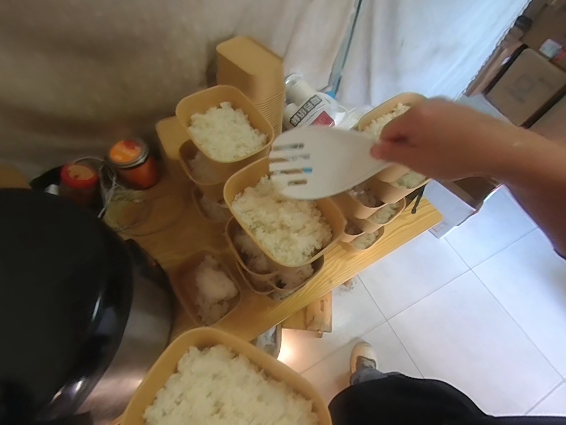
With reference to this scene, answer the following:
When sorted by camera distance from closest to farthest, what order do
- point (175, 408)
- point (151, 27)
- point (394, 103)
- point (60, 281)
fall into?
point (175, 408) < point (60, 281) < point (394, 103) < point (151, 27)

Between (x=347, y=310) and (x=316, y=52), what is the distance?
3.712 feet

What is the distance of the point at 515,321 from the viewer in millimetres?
1353

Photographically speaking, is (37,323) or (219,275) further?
(219,275)

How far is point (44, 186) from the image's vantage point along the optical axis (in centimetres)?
66.6

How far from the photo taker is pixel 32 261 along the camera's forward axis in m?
0.38

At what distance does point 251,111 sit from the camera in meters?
0.47

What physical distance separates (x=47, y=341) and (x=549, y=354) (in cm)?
190.4

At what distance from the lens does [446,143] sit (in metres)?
0.26

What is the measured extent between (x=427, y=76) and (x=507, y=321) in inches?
51.42

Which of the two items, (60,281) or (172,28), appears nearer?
(60,281)

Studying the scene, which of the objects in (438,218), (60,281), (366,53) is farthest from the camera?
(366,53)

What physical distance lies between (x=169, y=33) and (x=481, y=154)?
620 mm

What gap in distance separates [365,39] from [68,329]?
1177 millimetres

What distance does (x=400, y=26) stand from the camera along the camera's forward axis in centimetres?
101.4

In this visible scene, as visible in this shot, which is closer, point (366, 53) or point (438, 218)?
point (438, 218)

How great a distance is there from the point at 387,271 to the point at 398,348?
14.97 inches

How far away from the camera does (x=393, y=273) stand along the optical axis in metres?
1.49

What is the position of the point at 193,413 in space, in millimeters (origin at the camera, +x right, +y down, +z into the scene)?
(-83, 186, 248)

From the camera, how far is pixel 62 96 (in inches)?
21.83

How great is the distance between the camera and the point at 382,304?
1415 mm

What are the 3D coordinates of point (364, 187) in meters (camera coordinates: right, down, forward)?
(0.170, -0.051, 0.555)

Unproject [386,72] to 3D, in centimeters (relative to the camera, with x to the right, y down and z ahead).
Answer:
(47.0, -63.3, 121.1)
